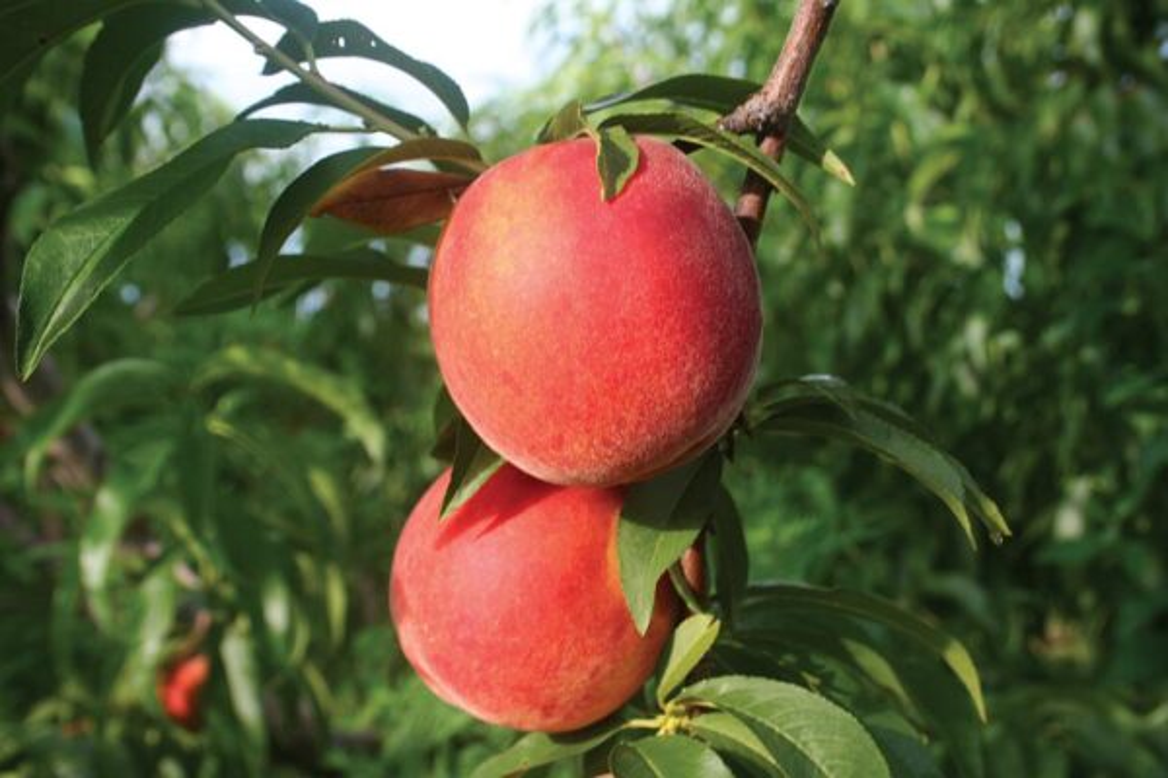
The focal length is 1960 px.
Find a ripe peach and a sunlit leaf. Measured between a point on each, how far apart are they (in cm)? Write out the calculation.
Ripe peach: at (596, 314), depth ≈ 44.8 cm
Sunlit leaf: at (121, 232), depth ≈ 46.1 cm
Offset across the image ≈ 11.3 cm
Depth offset = 46.1 − 44.8 = 1.3 cm
Straight-line distance = √(offset across the image² + depth offset²) = √(11.3² + 1.3²) = 11.4 cm
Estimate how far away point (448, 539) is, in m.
0.517
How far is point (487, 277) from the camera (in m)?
0.457
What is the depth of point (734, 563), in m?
0.527
